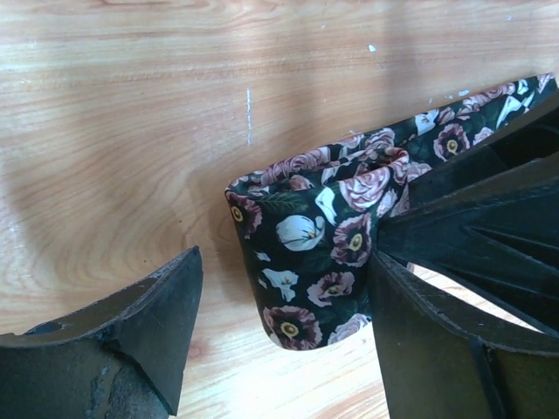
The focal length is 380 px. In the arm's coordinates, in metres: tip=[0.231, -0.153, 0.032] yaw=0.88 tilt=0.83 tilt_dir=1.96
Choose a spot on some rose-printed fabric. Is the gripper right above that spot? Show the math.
Rose-printed fabric: pixel (310, 204)
Where the gripper would land: (284, 257)
Gap right in the image ≈ -0.001 m
Gap up in the image ≈ 0.024 m
Image right, in the arm's axes = (cos(yaw), sin(yaw)) = (cos(0.88), sin(0.88)) = (0.637, 0.771)
Image up, in the arm's axes = (-sin(yaw), cos(yaw)) = (-0.771, 0.637)
Move = gap right × image right + gap up × image up = -0.001 × (0.637, 0.771) + 0.024 × (-0.771, 0.637) = (-0.019, 0.015) m
New position = tip + move = (0.231, -0.153) + (-0.019, 0.015) = (0.212, -0.138) m
Length of the move = √((-0.019)² + 0.015²) = 0.024 m
Lined up (within 0.02 m)? 0.024 ≥ 0.02, so no
